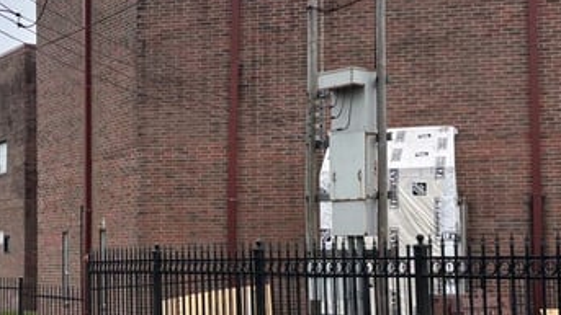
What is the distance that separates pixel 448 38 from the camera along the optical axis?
18687 millimetres

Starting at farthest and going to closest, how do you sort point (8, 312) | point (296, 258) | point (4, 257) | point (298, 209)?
point (4, 257)
point (298, 209)
point (8, 312)
point (296, 258)

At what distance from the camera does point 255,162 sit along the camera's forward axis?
63.4ft

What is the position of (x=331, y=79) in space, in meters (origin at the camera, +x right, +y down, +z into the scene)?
(0.75, -1.19, 15.39)

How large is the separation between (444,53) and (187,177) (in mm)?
5372

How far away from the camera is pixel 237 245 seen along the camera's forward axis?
62.3 ft

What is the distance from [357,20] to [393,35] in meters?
0.77

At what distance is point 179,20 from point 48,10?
5599mm

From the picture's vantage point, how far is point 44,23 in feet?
79.5

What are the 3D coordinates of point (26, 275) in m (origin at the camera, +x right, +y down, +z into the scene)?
(-7.27, 3.37, 27.82)

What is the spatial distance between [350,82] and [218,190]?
5.15 metres

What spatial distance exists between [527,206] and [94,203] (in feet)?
29.9

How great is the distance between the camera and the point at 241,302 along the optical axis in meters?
8.13

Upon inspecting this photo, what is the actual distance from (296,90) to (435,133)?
278 cm

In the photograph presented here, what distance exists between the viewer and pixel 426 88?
18.7 meters

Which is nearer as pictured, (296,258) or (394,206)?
(296,258)

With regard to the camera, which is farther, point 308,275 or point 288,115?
point 288,115

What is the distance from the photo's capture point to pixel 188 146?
64.3 ft

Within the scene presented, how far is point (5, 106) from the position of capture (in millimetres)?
29812

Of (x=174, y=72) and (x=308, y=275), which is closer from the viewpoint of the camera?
(x=308, y=275)

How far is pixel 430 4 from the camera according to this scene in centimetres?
1884

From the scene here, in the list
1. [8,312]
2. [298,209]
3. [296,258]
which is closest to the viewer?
[296,258]

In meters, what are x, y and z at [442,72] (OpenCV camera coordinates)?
(2.92, -1.54, 18.70)
